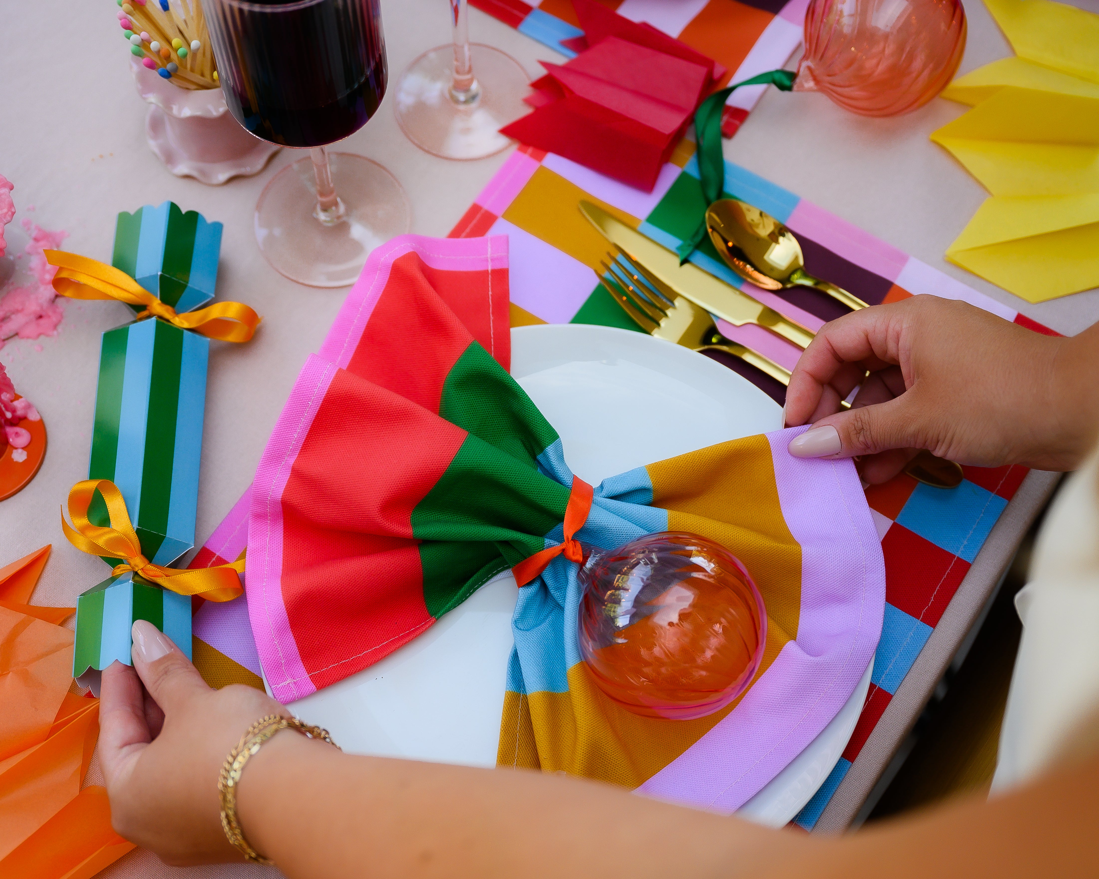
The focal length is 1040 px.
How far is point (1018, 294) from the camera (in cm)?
49.5
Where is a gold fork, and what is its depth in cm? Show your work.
Location: (705, 336)
Opposite edges: (599, 264), (958, 485)
Size in pixels = √((958 − 599)² + (485 − 264)²) = 422 px
Physical size ≈ 19.4 cm
Distance from the camera = focal length × physical size / size in pixels = 1040 × 19.4 / 422 = 47.8 cm
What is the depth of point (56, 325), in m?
0.486
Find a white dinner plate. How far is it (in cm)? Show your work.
Location: (600, 443)
Opposite edges: (424, 759), (697, 355)
Size in pixels = √((697 − 424)² + (759 − 355)²) = 488 px
Physical size ≈ 20.9 cm
Distance from the camera = focal length × physical size / size in pixels = 1040 × 20.9 / 488 = 44.5 cm
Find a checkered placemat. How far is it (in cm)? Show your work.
Location: (835, 256)
Opposite edges: (539, 152), (962, 575)
Size in pixels = √((962 − 539)² + (575 − 152)²) = 598 px
Physical size ≈ 28.5 cm
Distance from the camera = focal length × physical size / size in pixels = 1040 × 28.5 / 598 = 49.6 cm
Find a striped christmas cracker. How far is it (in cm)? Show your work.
Location: (152, 431)
Opposite edges: (147, 321), (156, 563)
Size in pixels = √((156 − 147)² + (563 − 321)²) = 242 px
Physical size ≈ 10.4 cm
Distance from the camera = focal length × physical size / size in pixels = 1040 × 10.4 / 242 = 44.7 cm
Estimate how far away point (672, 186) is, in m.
0.514
